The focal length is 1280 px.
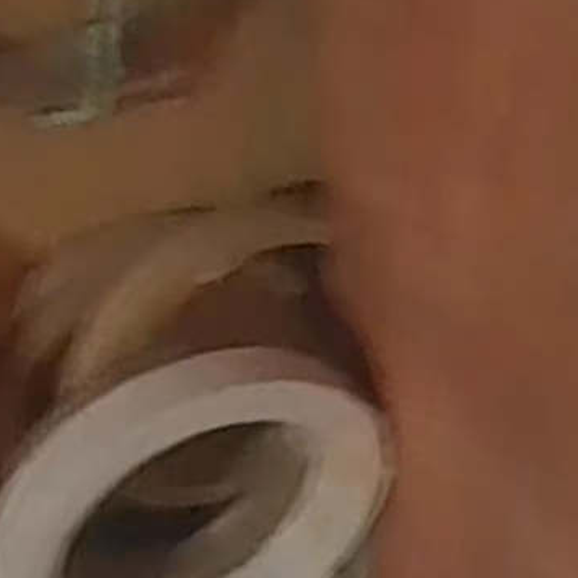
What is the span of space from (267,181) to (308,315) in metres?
0.079

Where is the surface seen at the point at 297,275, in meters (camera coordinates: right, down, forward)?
(0.004, -0.006, 0.619)

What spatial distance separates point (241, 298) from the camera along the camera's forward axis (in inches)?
23.69

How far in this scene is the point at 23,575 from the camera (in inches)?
22.34

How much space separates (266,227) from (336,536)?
17.3 centimetres

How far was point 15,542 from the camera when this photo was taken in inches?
22.05

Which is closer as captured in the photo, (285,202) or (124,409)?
(124,409)

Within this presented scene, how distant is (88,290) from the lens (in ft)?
1.919

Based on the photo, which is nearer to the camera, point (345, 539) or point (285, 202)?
point (285, 202)

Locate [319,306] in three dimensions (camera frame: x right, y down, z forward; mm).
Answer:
(15, 9, 633)

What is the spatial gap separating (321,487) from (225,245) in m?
0.145

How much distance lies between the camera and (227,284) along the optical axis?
0.592 meters

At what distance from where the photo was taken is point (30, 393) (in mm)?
609

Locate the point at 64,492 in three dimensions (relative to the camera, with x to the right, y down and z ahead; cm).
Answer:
(-9.5, 8.6, 54.6)

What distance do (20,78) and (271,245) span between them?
0.145m

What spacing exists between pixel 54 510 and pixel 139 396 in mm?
71

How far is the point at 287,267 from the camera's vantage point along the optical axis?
61.4 cm

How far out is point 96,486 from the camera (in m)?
0.549

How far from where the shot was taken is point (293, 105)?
584 millimetres

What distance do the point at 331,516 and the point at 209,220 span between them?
0.585ft

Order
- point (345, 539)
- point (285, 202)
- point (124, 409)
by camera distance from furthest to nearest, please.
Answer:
1. point (345, 539)
2. point (285, 202)
3. point (124, 409)

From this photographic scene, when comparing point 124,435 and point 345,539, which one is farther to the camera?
point 345,539

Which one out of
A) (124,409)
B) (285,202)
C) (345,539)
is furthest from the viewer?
(345,539)
